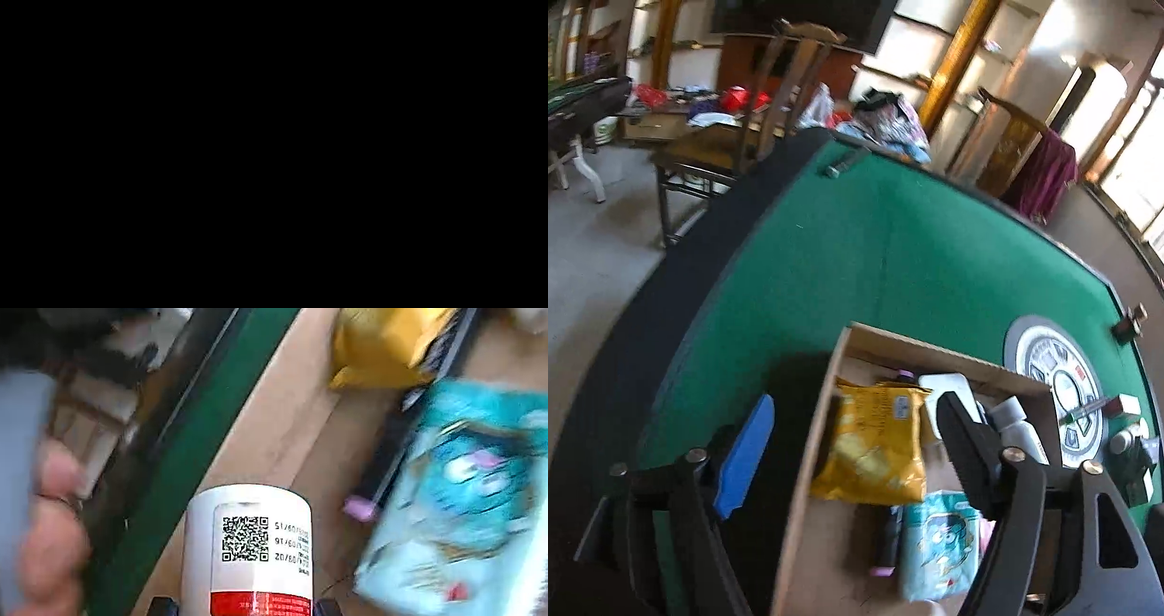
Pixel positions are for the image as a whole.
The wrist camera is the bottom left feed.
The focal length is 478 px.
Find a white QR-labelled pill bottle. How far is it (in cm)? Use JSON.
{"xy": [250, 574], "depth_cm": 10.7}
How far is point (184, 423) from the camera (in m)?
0.28
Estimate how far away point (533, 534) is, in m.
0.10
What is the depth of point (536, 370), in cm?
13.5
